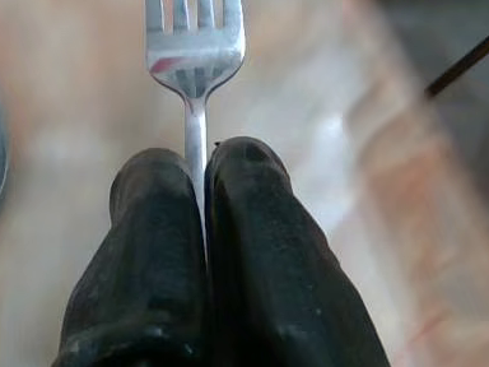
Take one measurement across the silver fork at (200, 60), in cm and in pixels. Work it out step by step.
True size ≈ 2.3 cm
Edges: (146, 62), (242, 59)
Size in pixels = √((242 - 146)² + (62 - 59)²) = 96 px
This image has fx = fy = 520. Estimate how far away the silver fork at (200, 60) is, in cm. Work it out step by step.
Depth = focal length × true size / size in pixels = 520 × 2.3 / 96 = 12.5 cm
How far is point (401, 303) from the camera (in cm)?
12.6
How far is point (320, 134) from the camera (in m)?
0.154
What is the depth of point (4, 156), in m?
0.146
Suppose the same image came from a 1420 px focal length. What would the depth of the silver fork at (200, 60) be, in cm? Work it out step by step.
Depth = focal length × true size / size in pixels = 1420 × 2.3 / 96 = 34.0 cm
